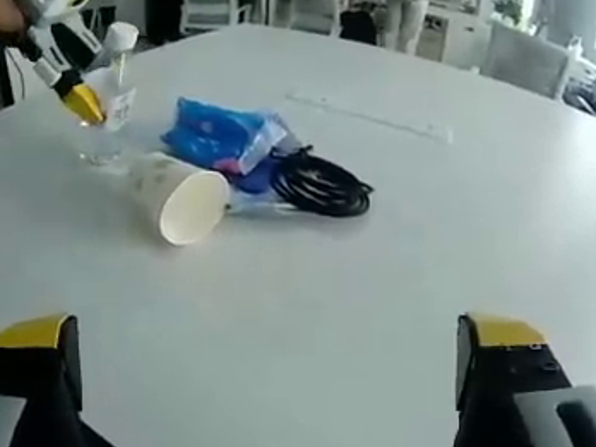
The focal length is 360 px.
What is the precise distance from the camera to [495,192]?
0.446 metres

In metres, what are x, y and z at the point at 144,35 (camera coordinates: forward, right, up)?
(3.603, -1.812, 2.201)

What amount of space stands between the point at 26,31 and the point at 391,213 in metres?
0.441

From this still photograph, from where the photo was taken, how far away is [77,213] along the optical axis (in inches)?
13.03

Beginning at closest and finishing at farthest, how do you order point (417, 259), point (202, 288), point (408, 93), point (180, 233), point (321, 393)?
point (321, 393) < point (202, 288) < point (180, 233) < point (417, 259) < point (408, 93)

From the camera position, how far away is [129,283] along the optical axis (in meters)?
0.278

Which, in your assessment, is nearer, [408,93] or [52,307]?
[52,307]

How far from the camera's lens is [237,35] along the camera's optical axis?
0.981 meters

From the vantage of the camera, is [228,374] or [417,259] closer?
[228,374]

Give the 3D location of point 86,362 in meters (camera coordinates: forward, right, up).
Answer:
(0.216, -0.147, -0.107)

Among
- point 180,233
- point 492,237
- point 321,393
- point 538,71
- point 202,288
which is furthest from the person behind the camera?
point 538,71

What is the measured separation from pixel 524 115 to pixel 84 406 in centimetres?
94.2

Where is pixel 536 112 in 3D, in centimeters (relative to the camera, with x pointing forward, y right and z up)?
(76.3, 62.9, 25.7)

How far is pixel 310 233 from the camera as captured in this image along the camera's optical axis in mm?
355

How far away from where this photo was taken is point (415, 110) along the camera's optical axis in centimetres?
64.0

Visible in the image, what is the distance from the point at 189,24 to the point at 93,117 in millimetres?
2802

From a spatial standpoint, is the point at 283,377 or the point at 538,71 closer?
the point at 283,377

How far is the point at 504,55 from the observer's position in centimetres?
146.9

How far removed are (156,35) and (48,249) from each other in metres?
3.899

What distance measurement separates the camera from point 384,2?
7.536 feet

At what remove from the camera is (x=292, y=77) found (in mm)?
709

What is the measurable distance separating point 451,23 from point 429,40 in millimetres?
266

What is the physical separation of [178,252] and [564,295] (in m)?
0.395
